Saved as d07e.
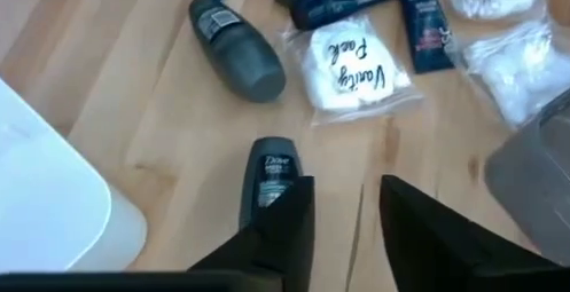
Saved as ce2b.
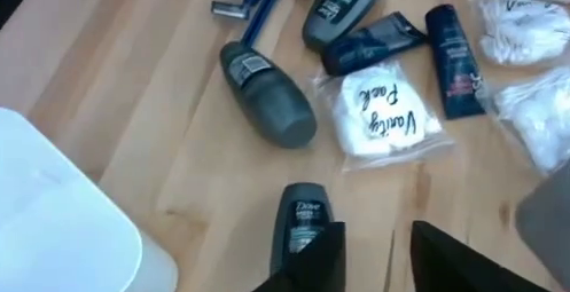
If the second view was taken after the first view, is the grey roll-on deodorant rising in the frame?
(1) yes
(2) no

2

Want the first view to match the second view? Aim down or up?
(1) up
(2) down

1

